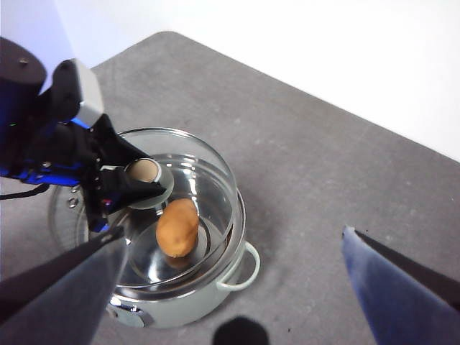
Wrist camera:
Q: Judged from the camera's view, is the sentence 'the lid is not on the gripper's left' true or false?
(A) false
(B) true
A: A
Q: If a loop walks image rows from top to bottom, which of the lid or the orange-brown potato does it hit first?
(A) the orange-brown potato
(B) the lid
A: B
